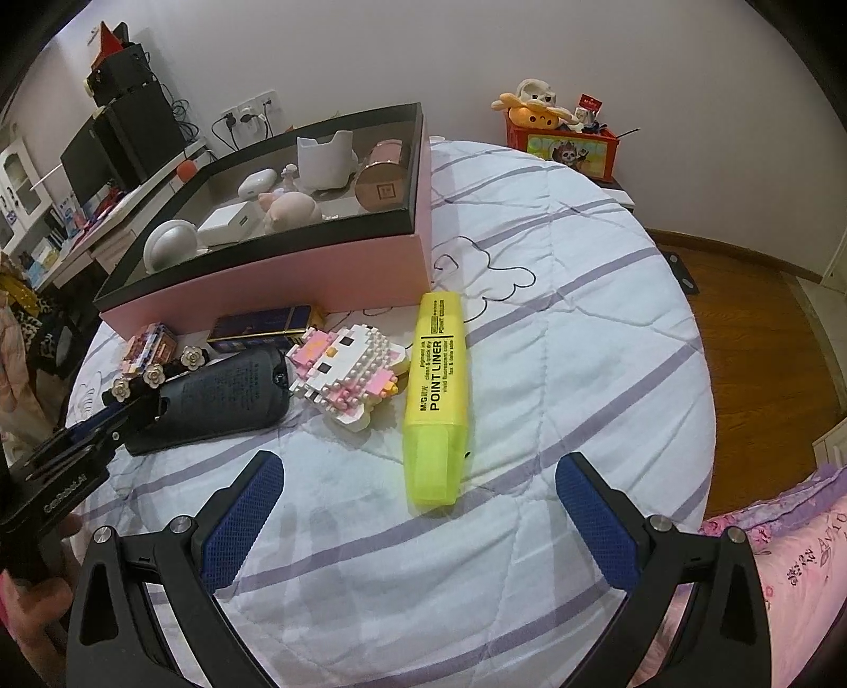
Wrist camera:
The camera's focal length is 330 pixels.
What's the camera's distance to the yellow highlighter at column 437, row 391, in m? ~0.13 meters
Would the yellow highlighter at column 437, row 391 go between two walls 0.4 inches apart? nope
